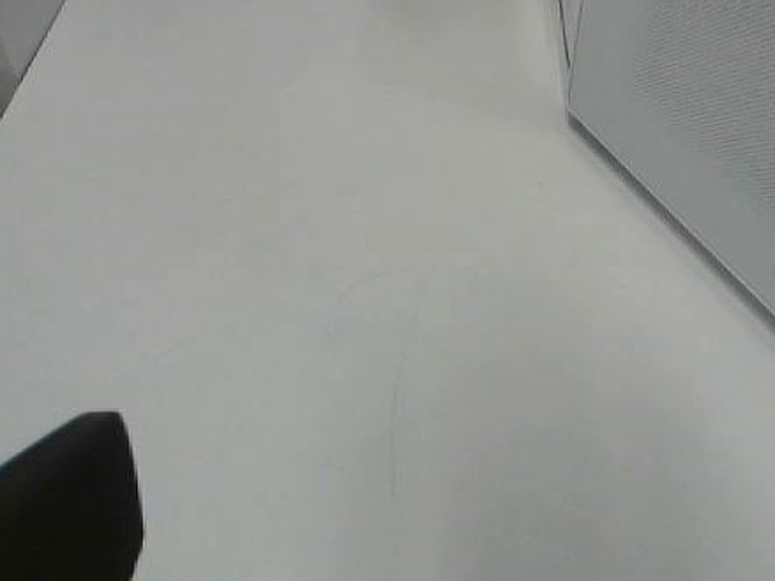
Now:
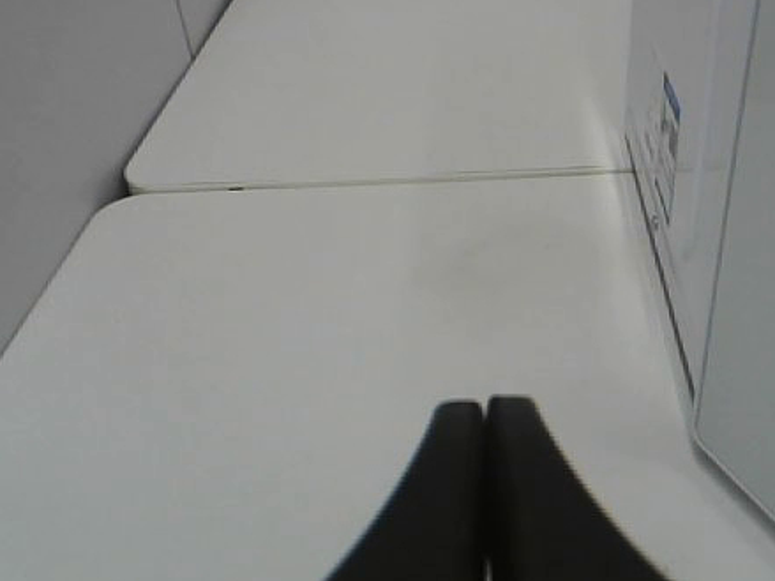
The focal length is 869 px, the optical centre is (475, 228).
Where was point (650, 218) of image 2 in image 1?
out of view
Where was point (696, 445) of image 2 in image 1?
[570, 115]
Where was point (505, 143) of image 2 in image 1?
out of view
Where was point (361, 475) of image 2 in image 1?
[331, 128]
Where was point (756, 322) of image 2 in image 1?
[607, 12]
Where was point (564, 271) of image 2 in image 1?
[487, 3]
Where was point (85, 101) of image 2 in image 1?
out of view
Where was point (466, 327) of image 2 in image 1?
[410, 39]
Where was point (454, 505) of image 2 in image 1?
on the gripper
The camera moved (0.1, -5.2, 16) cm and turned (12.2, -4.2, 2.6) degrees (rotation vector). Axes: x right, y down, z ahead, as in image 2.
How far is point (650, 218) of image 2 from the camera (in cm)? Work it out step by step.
Same point in image 1: out of view, so can't triangulate
Estimated depth ≈ 50.3 cm
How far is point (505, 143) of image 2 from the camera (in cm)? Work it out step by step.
Same point in image 1: out of view, so can't triangulate
Estimated depth ≈ 62.4 cm
